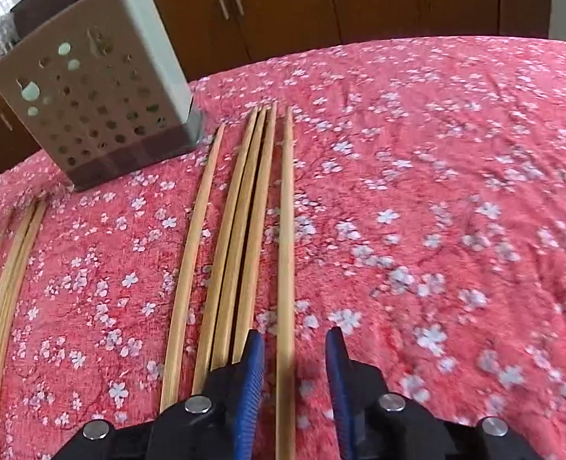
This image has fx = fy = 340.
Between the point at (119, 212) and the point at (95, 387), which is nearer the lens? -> the point at (95, 387)
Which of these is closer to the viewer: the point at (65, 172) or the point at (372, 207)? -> the point at (372, 207)
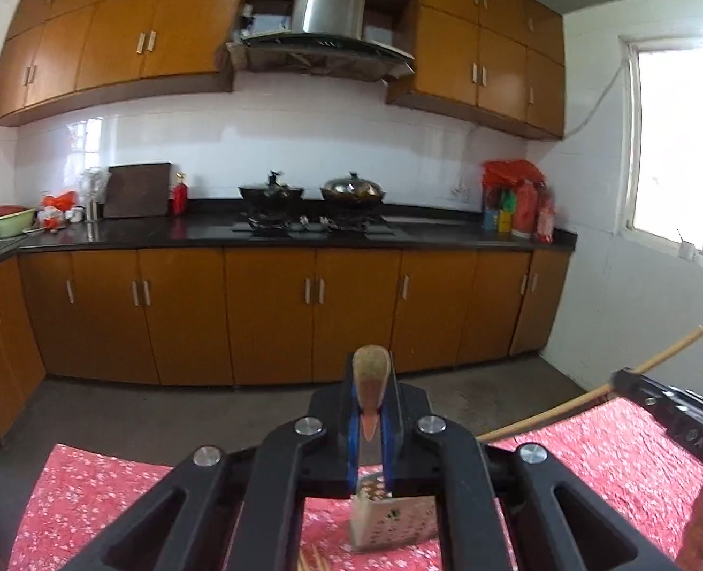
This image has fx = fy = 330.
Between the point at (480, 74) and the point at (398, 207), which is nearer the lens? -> the point at (480, 74)
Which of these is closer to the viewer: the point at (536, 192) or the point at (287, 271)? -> the point at (287, 271)
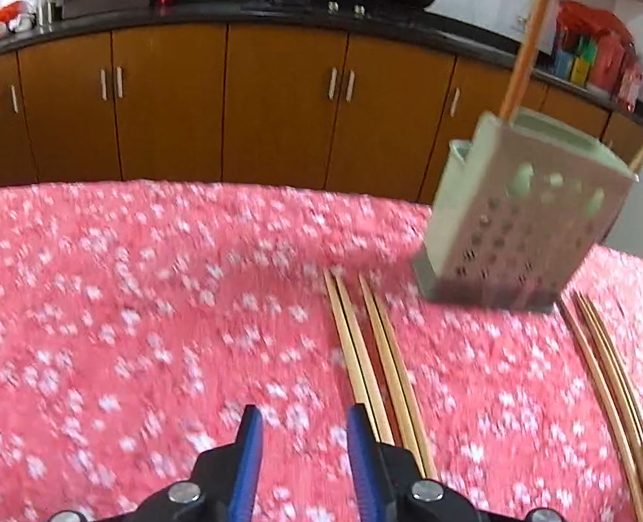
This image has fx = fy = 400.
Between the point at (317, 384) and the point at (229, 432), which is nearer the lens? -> the point at (229, 432)
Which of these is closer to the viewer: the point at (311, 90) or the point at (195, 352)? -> the point at (195, 352)
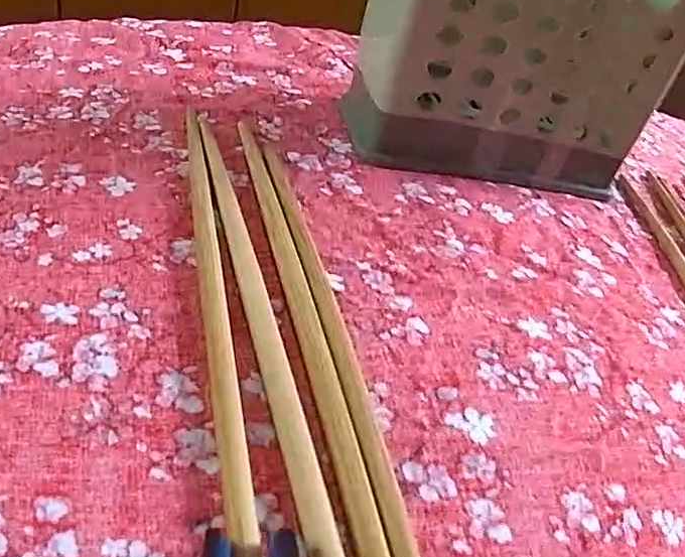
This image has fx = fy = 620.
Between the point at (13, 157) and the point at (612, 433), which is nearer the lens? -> the point at (612, 433)
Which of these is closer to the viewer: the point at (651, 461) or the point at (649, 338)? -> the point at (651, 461)
